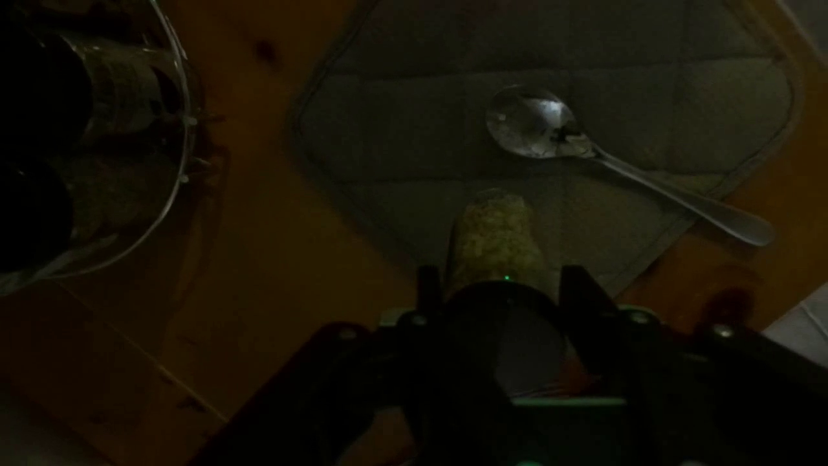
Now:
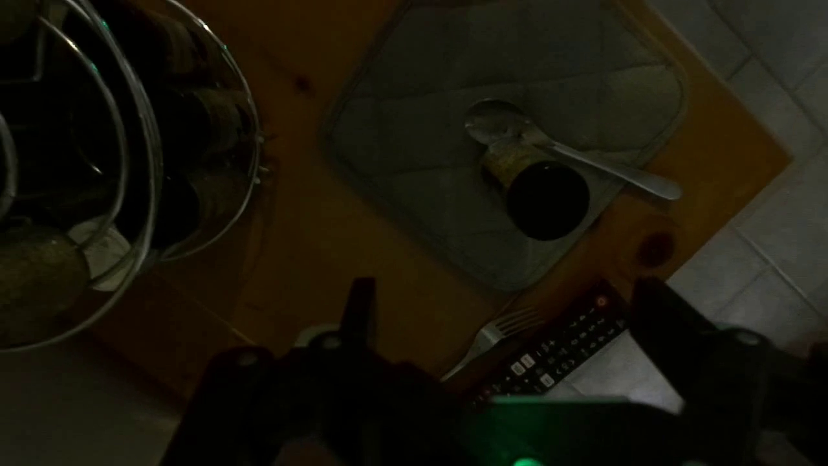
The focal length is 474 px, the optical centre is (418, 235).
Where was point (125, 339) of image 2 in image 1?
[20, 368]
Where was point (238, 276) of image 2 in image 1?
[169, 300]
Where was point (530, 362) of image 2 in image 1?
hidden
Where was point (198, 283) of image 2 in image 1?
[117, 305]
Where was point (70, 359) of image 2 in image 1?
out of view
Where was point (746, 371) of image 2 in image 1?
on the gripper
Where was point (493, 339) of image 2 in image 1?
hidden
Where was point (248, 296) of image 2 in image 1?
[181, 327]
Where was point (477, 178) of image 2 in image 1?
[494, 196]
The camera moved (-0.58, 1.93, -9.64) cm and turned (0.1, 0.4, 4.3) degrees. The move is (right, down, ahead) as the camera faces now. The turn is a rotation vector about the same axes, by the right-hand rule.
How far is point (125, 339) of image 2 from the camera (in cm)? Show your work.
In image 1: (20, 368)
Lens distortion: small
Without the rotation = (20, 368) rotated by (-0.1, -0.4, -4.3) degrees = (25, 399)
Disparity in x = 25 - 125 = -100 px
Pixels from centre = 25 - 418 = -393 px
Depth = (focal length · move right - pixels from centre · move ahead) / disparity = (474 · (-0.58) - (-393) · (-9.64)) / (-100) = (-274.92 - 3788.52) / (-100) = -4063.44 / (-100) = 40.6 cm
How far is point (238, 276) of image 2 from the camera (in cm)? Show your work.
In image 1: (169, 300)
Lens distortion: small
Without the rotation = (169, 300) rotated by (-0.1, -0.4, -4.3) degrees = (170, 320)
Disparity in x = 170 - 238 = -68 px
Pixels from centre = 170 - 418 = -248 px
Depth = (focal length · move right - pixels from centre · move ahead) / disparity = (474 · (-0.58) - (-248) · (-9.64)) / (-68) = (-274.92 - 2390.72) / (-68) = -2665.64 / (-68) = 39.2 cm
